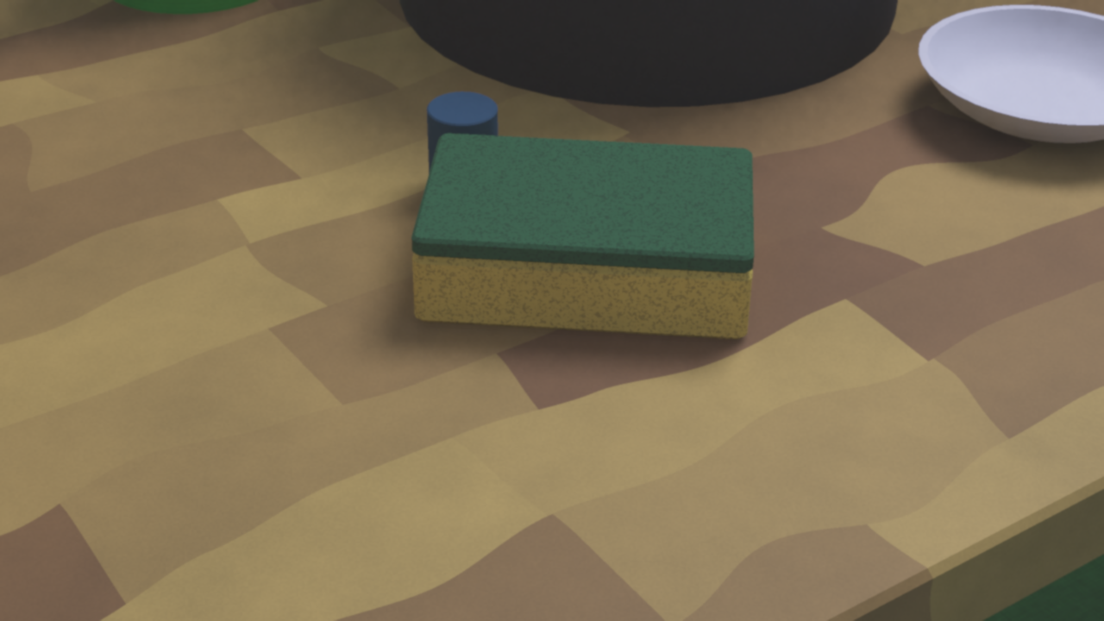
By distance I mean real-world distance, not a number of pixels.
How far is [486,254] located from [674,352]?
6.0 centimetres

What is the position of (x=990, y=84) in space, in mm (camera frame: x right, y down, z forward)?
(155, -80, 630)

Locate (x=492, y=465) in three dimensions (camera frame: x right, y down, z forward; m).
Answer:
(-0.015, 0.040, 0.461)

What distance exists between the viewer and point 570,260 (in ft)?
1.62

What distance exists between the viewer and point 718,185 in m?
0.52

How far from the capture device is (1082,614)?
1623 millimetres

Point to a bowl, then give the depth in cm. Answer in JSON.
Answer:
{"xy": [1022, 70], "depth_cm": 63.9}

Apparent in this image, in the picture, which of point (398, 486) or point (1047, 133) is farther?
point (1047, 133)

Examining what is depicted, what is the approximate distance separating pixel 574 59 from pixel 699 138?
52mm

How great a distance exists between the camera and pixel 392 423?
0.47 meters

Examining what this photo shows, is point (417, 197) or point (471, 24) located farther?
point (471, 24)

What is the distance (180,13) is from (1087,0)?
351 mm

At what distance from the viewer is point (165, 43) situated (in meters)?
0.66

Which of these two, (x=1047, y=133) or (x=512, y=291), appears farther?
(x=1047, y=133)

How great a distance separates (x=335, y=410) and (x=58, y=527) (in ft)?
0.26

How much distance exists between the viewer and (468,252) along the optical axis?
1.628ft

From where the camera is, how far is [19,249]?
0.54 m

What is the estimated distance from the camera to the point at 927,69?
606 millimetres
